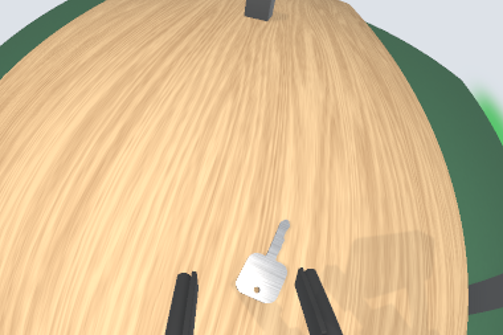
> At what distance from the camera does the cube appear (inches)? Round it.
Depth: 12 inches.
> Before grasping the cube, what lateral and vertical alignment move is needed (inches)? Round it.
Roughly 2 inches to the right and 9 inches up.
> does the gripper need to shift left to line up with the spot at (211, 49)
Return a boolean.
true
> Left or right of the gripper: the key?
I'm going with right.
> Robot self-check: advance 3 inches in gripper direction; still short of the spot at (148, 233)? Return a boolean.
false
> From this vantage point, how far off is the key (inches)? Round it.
Roughly 5 inches.
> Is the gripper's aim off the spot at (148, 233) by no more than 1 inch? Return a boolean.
false
